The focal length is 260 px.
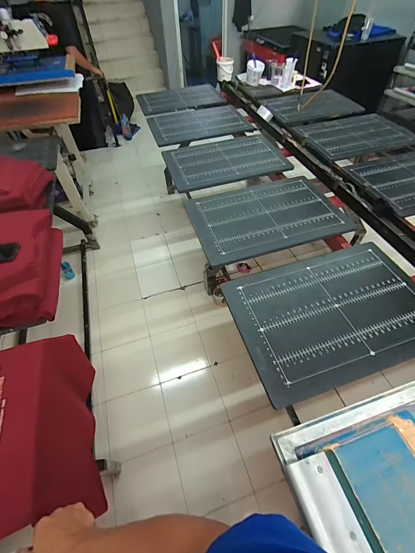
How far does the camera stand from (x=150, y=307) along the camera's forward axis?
6.255 feet

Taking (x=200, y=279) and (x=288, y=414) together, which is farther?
(x=200, y=279)

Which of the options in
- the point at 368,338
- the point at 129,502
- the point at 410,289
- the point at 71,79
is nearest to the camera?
the point at 368,338

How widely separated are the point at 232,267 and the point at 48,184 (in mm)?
1382

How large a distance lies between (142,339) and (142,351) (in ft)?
0.29

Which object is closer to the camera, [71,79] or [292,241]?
[292,241]

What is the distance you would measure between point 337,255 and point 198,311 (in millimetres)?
1098

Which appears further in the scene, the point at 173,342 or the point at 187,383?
the point at 173,342

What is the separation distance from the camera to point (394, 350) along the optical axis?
74.2 cm

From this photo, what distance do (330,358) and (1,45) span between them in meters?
2.79

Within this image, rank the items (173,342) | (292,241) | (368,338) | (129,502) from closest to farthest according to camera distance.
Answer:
(368,338) < (292,241) < (129,502) < (173,342)

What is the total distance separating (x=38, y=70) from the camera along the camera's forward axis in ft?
6.46

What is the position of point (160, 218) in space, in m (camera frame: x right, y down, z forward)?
(-0.465, -0.578, 2.572)

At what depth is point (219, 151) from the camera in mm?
1451

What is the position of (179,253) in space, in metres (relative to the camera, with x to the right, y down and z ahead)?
(-0.242, -0.199, 2.225)

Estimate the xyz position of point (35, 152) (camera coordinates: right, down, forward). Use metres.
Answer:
(-1.071, -0.768, 1.619)

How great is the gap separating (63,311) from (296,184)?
1751 millimetres

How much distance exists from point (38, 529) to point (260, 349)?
566mm

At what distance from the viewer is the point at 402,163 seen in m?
1.36

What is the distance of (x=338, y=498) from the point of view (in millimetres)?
505

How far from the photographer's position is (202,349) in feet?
5.54

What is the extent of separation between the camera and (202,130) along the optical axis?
1.66m

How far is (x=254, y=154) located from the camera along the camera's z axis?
4.599 ft
